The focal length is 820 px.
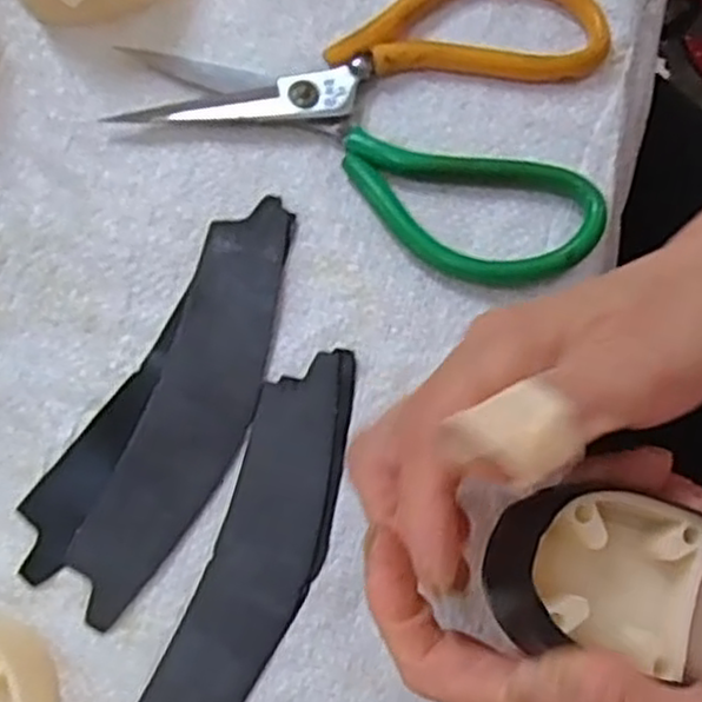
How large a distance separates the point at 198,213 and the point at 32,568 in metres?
0.14

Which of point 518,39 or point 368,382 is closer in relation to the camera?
point 368,382

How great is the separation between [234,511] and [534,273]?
0.453 ft

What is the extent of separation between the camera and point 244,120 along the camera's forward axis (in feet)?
1.09

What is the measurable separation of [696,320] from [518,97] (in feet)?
0.52

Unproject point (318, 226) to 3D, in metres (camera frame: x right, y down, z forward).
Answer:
(-0.010, -0.046, 0.324)

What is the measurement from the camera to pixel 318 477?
0.960ft

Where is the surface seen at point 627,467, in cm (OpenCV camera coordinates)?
(7.5, 3.2, 21.2)

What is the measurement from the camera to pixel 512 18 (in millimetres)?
340

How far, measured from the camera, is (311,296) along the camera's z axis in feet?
1.04

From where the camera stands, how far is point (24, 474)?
306mm

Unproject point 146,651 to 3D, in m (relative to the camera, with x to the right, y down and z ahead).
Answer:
(-0.068, 0.104, 0.285)

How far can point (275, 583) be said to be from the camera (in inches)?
11.21

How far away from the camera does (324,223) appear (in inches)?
12.76

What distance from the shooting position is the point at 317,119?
0.33 metres

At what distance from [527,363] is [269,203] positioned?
6.13 inches

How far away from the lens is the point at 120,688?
28.3 centimetres

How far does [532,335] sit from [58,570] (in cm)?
18.9

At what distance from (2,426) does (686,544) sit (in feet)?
0.78
